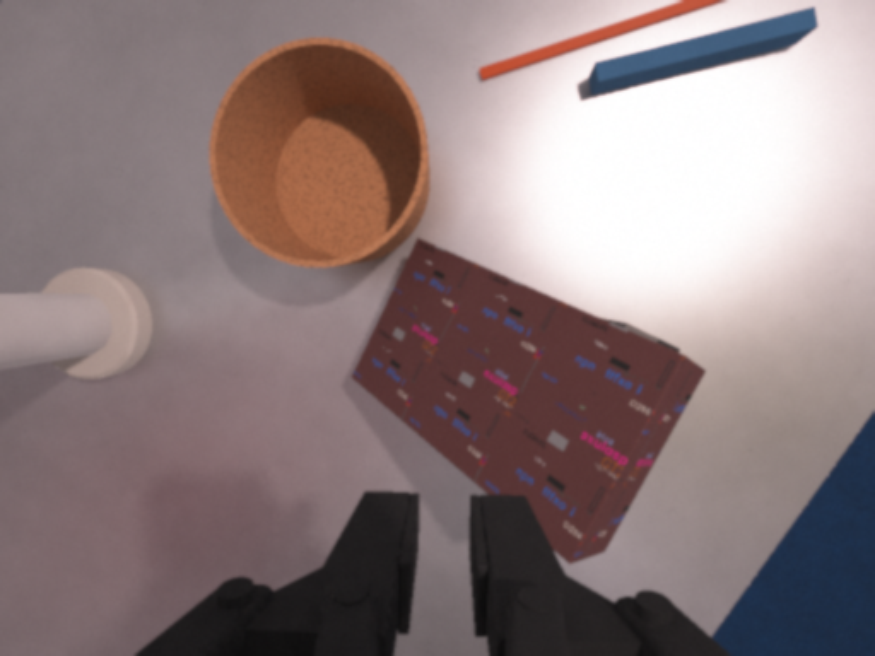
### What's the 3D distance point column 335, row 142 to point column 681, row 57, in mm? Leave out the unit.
250

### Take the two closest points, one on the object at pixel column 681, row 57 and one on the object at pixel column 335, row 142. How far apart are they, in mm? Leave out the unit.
127

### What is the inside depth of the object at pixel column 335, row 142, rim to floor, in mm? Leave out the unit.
74

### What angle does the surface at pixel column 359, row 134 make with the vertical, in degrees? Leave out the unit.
90

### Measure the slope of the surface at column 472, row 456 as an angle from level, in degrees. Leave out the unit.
37

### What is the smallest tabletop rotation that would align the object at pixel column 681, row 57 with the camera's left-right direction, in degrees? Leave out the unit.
12

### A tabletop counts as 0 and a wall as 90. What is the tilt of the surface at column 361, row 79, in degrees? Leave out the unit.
84

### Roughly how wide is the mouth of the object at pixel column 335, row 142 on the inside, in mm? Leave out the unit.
131

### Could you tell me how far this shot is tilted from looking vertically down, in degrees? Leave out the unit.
7

